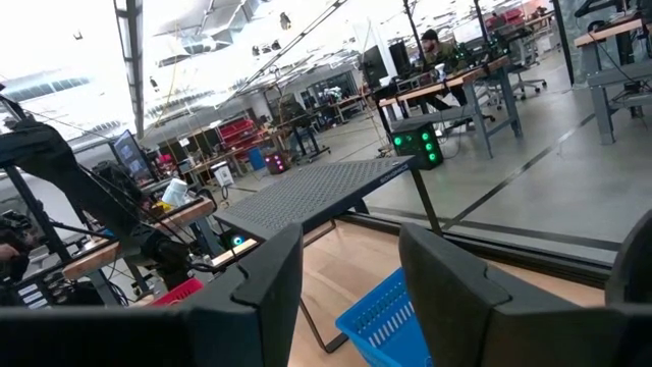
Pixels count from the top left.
- Distance of the blue basket at pixel <379, 324> from the lens? Answer in cm. Digits only.
= 35.6
- If I want the fingers aimed exactly at the blue basket at pixel <379, 324>, how do I shift them without going forward? Answer in cm. Digits only. Positive means left and up.
= -4.8, -21.4
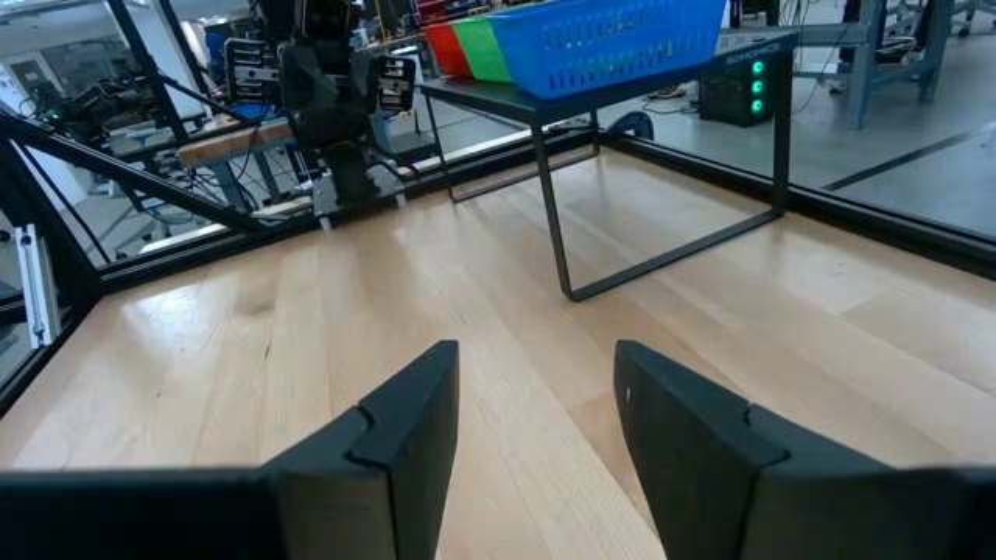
- Distance of the blue basket at pixel <582, 45> from the lens? Answer in cm. Digits only.
= 32.9
- If I want the fingers aimed exactly at the green basket at pixel <486, 59>, how do I shift them without going forward? Answer in cm. Digits only. Positive means left and up.
= 2.0, 8.0
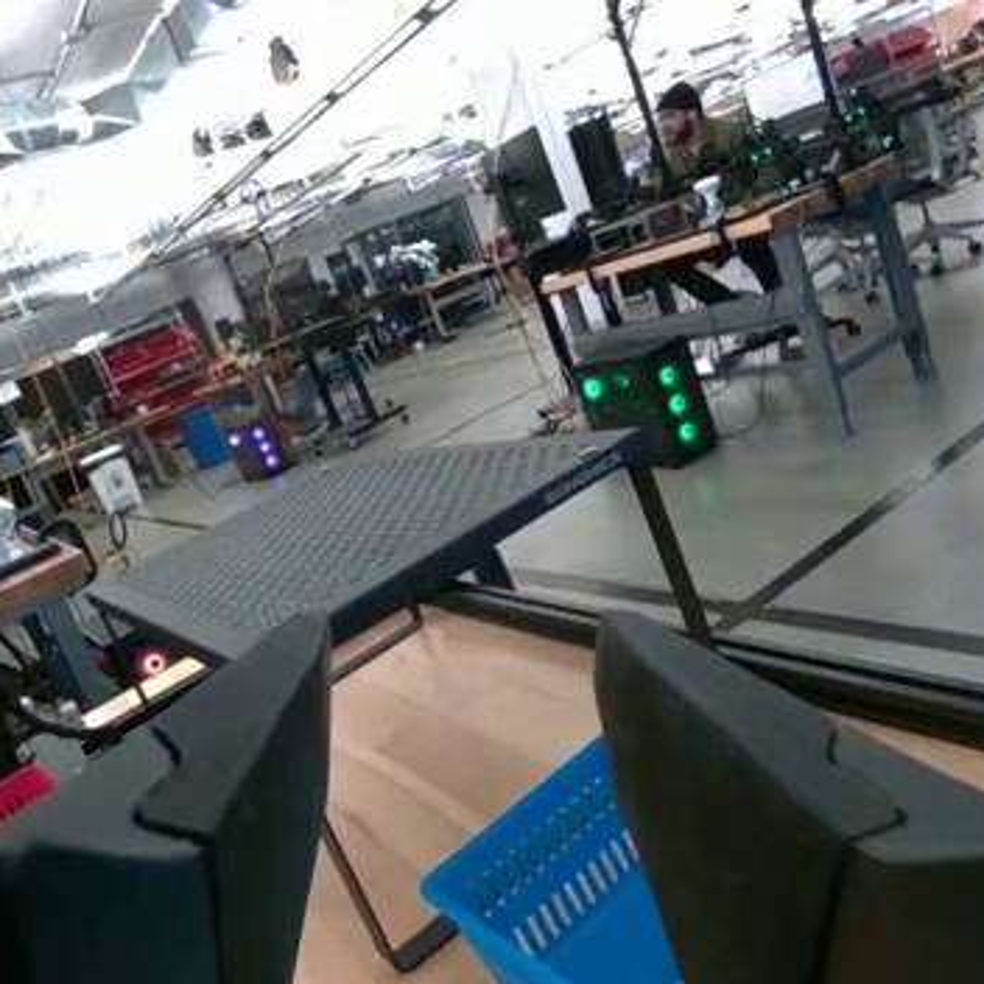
- Distance of the blue basket at pixel <540, 890> from the lens? Answer in cm. Digits only.
= 35.5
- If I want the fingers aimed exactly at the blue basket at pixel <540, 890>, how do I shift them without going forward? Answer in cm. Digits only. Count left and up as positive.
= -4.8, -21.4
